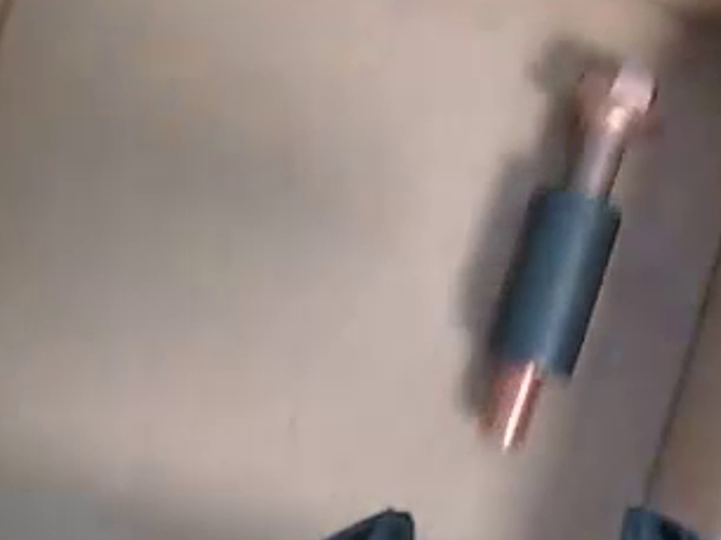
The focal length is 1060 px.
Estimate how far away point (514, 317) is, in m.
0.197
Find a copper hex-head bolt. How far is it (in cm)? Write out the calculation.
Location: (573, 218)
Edges: (503, 449), (621, 63)
Size in the image = √((621 - 503)² + (449 - 63)²) = 404 px
True size ≈ 7.6 cm
Depth = focal length × true size / size in the image = 1060 × 7.6 / 404 = 19.9 cm
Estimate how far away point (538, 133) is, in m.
0.211
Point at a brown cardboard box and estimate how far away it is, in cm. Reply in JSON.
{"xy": [154, 163], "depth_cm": 20.9}
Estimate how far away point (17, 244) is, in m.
0.208
